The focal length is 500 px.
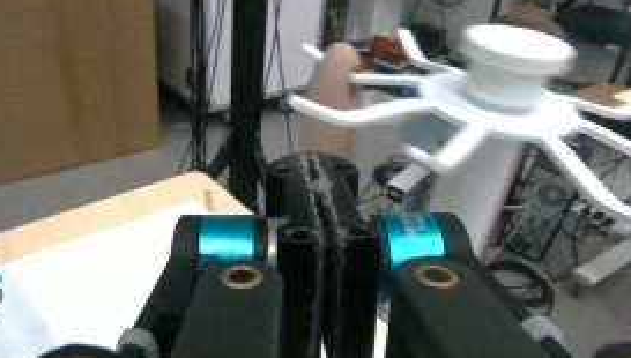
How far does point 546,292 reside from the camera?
1687 millimetres

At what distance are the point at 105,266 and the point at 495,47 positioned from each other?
631 mm

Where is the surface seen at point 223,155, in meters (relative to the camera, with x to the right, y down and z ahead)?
(-0.313, -0.077, 1.662)

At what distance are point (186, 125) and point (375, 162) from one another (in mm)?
941

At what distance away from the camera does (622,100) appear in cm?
144.1

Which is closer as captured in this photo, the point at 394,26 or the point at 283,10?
the point at 283,10

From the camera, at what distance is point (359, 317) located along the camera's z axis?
8.3cm

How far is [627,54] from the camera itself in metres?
2.714

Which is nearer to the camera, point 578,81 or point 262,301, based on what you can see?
point 262,301

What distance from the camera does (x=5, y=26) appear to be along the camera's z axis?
162.3 cm

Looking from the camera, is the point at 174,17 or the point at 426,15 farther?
the point at 426,15

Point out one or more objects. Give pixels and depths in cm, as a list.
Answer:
- hooks [505,91]: 13.0 cm

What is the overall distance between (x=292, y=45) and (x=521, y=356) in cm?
265.9

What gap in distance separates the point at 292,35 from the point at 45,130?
4.259 ft

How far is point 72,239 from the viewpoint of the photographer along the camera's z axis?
2.247 ft

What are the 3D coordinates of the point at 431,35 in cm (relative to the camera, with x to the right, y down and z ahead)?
(74.0, -93.5, 338.5)

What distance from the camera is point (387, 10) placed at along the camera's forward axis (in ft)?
10.214

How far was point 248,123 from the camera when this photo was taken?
1.607 m
